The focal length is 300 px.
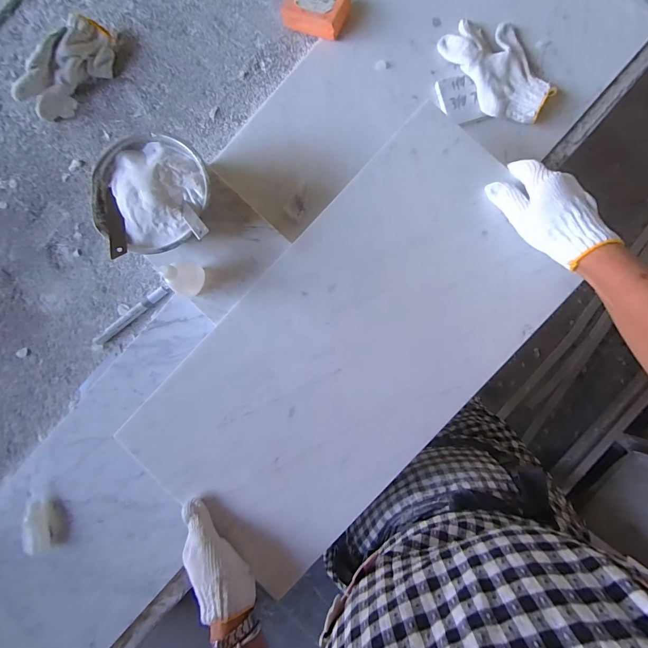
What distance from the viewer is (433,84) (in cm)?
47.4

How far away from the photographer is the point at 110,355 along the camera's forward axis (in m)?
0.498

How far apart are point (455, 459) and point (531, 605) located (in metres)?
0.275

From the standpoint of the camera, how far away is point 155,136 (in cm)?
36.8

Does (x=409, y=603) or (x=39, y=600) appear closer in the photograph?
(x=409, y=603)

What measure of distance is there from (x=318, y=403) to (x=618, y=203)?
1.695 metres

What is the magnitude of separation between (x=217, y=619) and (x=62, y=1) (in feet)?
3.054

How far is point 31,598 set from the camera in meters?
0.492

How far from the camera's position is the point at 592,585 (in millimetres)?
185

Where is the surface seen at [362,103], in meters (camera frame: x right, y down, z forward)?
(0.061, -0.351, 0.481)

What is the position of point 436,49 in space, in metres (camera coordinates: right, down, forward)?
(0.176, -0.430, 0.474)

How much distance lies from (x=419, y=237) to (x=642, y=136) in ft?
5.133

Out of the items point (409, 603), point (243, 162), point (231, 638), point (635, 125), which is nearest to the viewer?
point (409, 603)

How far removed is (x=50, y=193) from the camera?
0.496m

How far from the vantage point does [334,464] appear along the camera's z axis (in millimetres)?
394

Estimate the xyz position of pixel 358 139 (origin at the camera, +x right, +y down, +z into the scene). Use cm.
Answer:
(5.6, -29.7, 48.6)

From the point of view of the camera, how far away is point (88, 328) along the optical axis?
0.498 meters

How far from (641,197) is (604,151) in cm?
24.9

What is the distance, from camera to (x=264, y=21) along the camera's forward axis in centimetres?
49.9

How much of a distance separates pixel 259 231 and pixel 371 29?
0.384 meters

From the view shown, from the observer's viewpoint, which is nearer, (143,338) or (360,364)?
(360,364)

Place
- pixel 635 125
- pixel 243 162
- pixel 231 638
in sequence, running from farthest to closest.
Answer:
1. pixel 635 125
2. pixel 243 162
3. pixel 231 638
